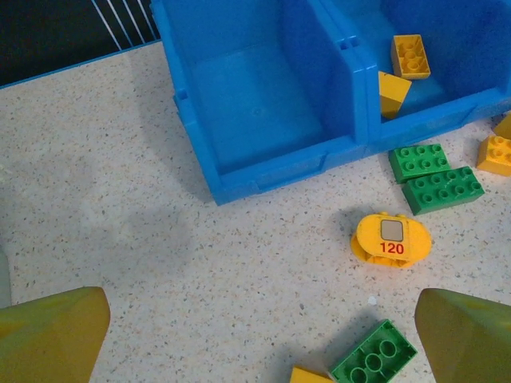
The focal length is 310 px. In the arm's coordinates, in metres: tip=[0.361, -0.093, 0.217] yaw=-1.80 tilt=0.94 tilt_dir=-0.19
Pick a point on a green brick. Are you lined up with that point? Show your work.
Green brick: pixel (374, 355)
Going straight down, the gripper lands at: (275, 333)
Error right in the picture ≈ 0.079 m
Error up in the picture ≈ -0.017 m
Picture right, in the arm's axes = (cos(yaw), sin(yaw)) = (cos(-1.80), sin(-1.80)) = (-0.227, -0.974)
Picture up, in the arm's axes = (-sin(yaw), cos(yaw)) = (0.974, -0.227)
Move = error right * picture right + error up * picture up = 0.079 * (-0.227, -0.974) + (-0.017) * (0.974, -0.227) = (-0.034, -0.073) m
New position = tip + move = (0.361, -0.093) + (-0.034, -0.073) = (0.327, -0.166) m
Length of the move = sqrt((-0.034)^2 + (-0.073)^2) = 0.081 m
Lined up (within 0.02 m)? 0.081 >= 0.02, so no
